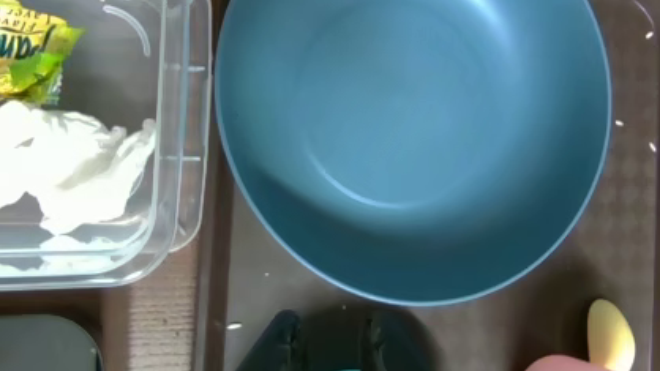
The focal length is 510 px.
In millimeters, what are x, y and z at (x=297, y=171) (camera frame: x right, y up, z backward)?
(-17, 8, -268)

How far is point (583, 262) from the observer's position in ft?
1.056

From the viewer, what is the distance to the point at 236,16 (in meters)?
0.225

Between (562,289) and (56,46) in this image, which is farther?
(562,289)

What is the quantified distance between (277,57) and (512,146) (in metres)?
0.143

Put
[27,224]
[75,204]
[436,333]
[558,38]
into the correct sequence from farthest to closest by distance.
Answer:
[436,333] > [558,38] > [27,224] > [75,204]

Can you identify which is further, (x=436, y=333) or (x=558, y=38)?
(x=436, y=333)

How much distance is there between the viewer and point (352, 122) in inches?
10.99

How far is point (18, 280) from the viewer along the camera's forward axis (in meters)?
0.157

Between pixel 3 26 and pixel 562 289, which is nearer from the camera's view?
pixel 3 26

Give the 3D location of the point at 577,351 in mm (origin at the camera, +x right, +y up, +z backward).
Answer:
(153, -102, -322)

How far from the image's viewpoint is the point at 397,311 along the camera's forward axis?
291mm

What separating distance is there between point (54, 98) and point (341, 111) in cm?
13.8

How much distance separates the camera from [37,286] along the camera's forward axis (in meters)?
0.160

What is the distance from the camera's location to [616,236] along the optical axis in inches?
12.89

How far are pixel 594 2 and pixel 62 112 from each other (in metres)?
0.312

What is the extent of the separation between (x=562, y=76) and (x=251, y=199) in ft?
0.597

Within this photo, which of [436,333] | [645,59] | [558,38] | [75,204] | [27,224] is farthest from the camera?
[645,59]

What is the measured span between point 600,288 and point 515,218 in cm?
9.8

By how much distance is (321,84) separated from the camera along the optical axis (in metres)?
0.274

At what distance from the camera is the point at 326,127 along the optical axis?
27.5 cm

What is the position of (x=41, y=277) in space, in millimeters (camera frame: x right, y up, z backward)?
(-89, -28, -160)

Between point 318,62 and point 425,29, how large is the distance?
6.6 cm
